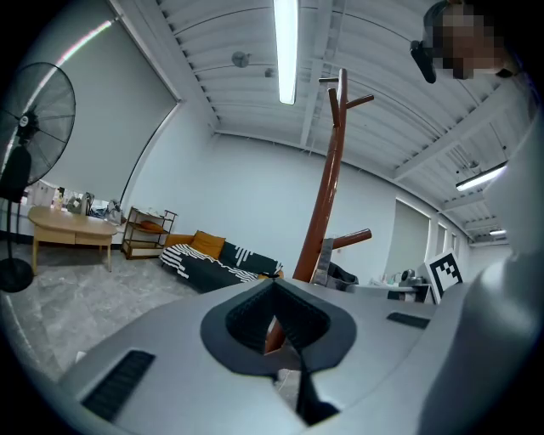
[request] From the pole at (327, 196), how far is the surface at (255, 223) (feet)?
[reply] about 6.2ft
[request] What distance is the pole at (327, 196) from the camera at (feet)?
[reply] about 0.8ft
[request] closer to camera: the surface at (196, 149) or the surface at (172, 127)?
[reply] the surface at (172, 127)
